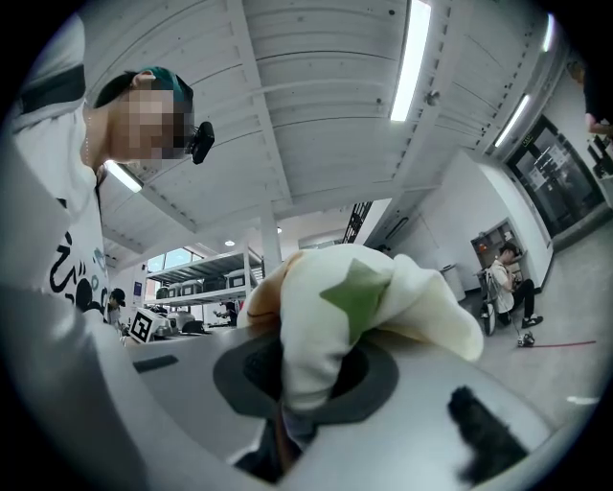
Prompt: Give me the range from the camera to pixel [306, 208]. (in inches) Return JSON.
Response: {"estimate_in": 96.6}

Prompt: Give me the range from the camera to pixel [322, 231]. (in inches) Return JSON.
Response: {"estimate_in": 352.0}

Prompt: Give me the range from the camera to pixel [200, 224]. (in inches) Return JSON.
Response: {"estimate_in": 95.6}

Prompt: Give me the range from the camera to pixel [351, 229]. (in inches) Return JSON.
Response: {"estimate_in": 252.5}

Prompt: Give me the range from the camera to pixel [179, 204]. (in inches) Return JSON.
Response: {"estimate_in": 73.6}

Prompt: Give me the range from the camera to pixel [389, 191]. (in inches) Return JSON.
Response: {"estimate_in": 96.1}

